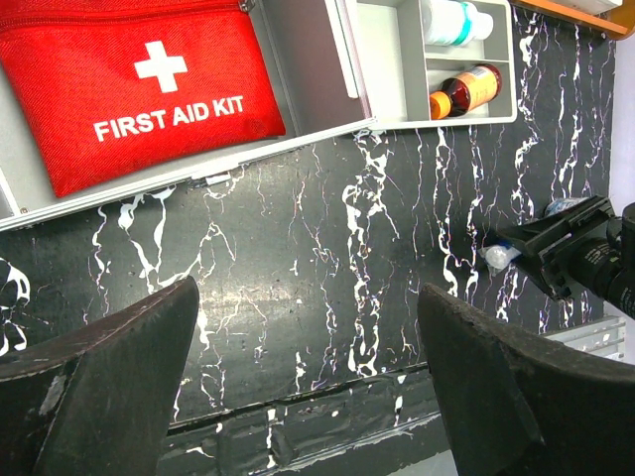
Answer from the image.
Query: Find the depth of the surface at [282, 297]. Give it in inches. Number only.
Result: 15.1
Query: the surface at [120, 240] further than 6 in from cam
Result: yep
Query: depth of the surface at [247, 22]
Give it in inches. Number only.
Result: 12.7
